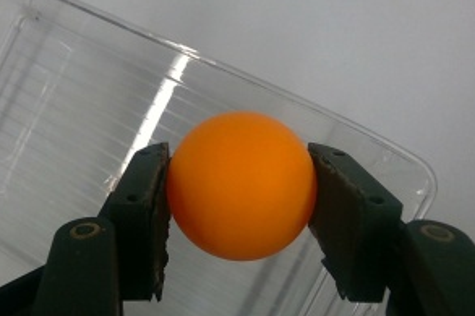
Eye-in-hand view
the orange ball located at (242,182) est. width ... 0.035 m
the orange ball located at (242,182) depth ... 0.074 m
